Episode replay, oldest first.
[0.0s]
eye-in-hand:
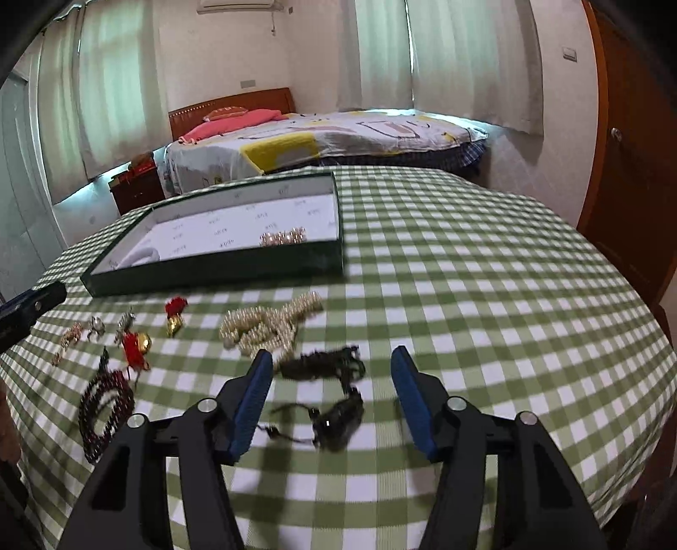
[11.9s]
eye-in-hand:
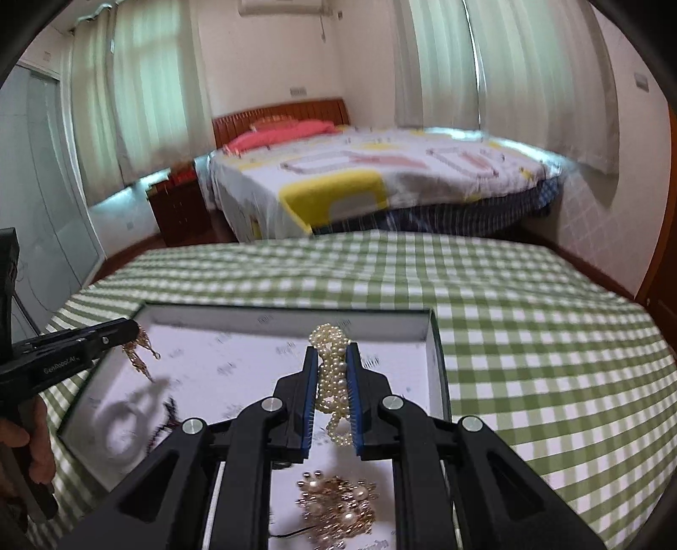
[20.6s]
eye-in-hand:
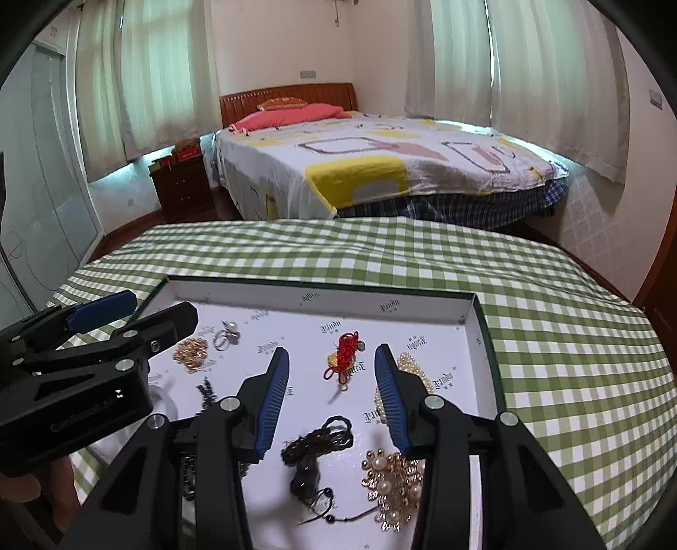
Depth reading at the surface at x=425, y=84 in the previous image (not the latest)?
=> 49 in
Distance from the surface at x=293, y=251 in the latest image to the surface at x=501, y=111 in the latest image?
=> 63 in
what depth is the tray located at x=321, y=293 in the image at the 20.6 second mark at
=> 9 in
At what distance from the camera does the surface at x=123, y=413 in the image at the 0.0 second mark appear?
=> 5 in
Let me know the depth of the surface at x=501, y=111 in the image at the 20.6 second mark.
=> 39 in
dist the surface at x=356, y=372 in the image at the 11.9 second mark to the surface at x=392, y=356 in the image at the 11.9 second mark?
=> 5 in
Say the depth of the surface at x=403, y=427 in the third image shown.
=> 3 in
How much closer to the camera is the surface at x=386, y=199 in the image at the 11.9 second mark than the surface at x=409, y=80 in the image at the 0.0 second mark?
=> 31 in
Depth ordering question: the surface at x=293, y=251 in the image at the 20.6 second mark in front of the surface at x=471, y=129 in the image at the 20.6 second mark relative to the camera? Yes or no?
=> yes
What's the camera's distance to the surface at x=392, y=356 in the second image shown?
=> 8 in
